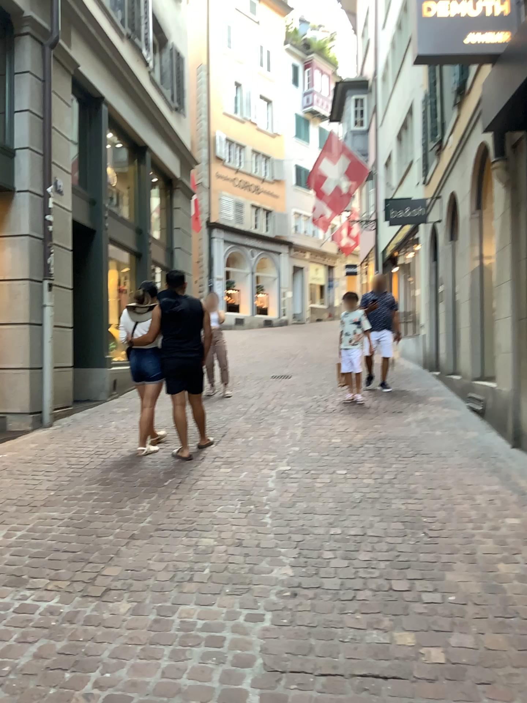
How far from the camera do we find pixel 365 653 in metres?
2.18

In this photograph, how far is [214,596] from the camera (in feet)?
8.57

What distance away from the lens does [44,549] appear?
10.3ft

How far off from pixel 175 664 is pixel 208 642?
0.17 metres

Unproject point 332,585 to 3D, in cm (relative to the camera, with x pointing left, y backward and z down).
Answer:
(-32, -269, 111)

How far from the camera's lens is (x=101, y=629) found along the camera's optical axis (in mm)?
2371

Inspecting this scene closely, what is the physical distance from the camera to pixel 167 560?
2.98 meters

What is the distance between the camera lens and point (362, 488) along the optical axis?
4039 mm

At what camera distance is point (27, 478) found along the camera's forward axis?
4398 millimetres

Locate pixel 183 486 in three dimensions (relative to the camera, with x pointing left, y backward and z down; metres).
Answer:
(0.56, -4.21, 1.02)

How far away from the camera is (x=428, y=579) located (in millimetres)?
2719

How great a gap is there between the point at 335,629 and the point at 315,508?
1.36 metres

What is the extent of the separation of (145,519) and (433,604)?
5.88 feet

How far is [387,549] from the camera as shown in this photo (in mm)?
3057

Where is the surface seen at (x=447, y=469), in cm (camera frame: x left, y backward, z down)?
(-140, -441, 95)
